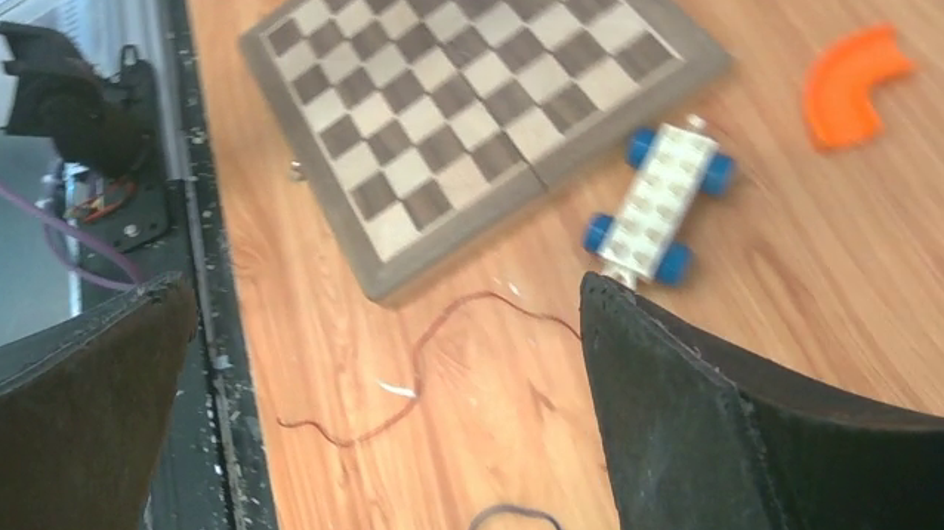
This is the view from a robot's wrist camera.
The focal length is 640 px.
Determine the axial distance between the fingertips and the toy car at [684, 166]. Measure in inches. 7.5 inches
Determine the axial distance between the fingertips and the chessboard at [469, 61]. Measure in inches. 12.2 inches
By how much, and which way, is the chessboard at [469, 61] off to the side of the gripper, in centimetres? right: 5.3 centimetres
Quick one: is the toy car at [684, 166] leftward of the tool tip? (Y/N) N
